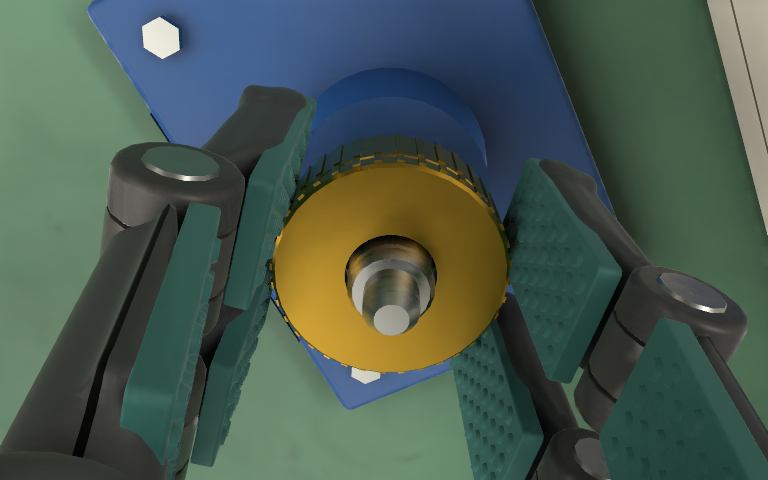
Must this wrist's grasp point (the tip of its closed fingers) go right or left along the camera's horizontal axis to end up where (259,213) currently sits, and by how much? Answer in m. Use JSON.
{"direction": "left", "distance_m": 0.017}

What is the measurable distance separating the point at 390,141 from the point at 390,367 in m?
0.044

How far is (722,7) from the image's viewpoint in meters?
0.177

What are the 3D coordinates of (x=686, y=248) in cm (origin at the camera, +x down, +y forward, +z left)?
(0.3, 21.6, -9.2)

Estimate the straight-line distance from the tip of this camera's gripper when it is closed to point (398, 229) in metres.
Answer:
0.010

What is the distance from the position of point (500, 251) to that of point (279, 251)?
0.040 metres

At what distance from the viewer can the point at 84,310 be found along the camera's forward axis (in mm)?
65

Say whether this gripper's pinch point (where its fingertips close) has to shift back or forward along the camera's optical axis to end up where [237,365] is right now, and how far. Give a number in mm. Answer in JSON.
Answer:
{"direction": "back", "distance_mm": 23}

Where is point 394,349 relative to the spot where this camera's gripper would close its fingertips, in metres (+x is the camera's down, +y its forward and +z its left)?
(0.013, 0.008, -0.001)

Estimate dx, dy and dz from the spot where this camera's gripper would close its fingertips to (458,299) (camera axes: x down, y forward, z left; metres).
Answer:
(0.003, 0.004, -0.013)

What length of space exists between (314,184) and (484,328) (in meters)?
0.043

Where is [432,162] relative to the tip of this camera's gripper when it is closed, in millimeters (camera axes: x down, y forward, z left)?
(-22, -3, -8)

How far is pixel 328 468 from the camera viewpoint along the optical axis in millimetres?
254

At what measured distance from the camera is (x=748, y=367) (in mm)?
235

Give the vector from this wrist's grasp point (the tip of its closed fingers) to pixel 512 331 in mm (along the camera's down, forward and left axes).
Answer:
(9, 5, -23)

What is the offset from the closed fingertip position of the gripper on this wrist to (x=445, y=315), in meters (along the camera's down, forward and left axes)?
(0.006, 0.005, -0.011)

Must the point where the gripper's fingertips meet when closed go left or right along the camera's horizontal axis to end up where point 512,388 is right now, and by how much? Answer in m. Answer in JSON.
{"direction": "right", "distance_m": 0.021}

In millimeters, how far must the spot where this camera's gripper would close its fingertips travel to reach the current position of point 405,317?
13

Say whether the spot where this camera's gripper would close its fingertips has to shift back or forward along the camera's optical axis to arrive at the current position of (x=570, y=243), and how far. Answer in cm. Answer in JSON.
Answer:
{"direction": "back", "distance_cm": 2.1}

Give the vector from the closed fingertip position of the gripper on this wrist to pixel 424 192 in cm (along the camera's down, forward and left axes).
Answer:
(-1.6, -0.6, -0.6)
